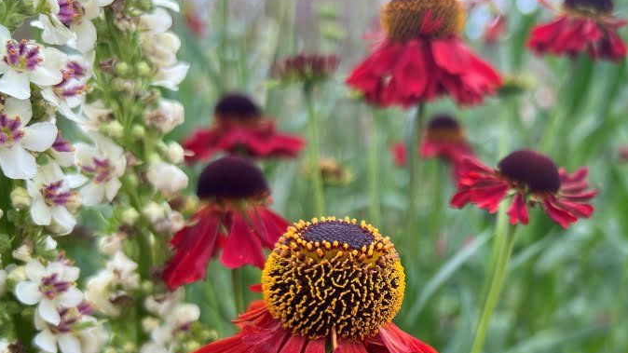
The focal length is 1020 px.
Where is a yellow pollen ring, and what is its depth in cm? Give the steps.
Location: (333, 280)
Endpoints: (262, 277), (403, 282)
Size in pixels = sqrt((403 - 262)^2 + (282 - 277)^2) = 141 px
Physical size: about 2.2 cm
Depth = focal length * physical size / size in pixels = 1020 * 2.2 / 141 = 15.9 cm
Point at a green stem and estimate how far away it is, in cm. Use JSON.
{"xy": [479, 337], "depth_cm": 18.3}
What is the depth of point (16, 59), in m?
0.149
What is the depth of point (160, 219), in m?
0.176
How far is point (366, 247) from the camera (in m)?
0.161
